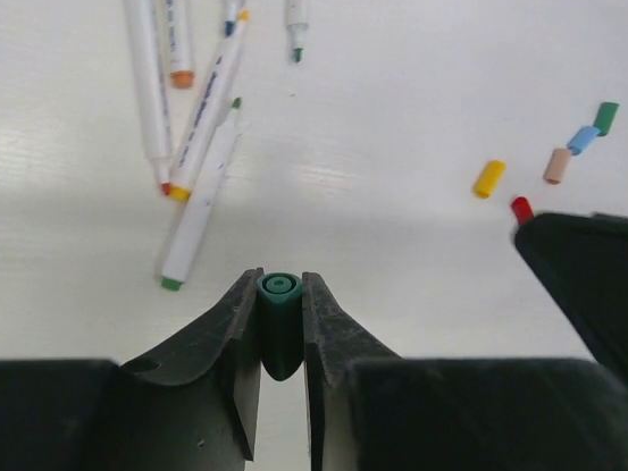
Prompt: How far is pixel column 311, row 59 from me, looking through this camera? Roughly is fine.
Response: 27 cm.

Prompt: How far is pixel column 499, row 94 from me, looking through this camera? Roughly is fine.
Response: 35 cm.

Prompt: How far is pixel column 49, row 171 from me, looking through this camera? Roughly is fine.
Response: 21 cm.

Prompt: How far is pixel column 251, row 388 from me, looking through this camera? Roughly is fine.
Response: 10 cm.

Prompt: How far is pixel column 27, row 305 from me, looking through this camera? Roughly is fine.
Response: 21 cm.

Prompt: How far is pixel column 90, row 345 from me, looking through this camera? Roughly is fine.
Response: 23 cm.

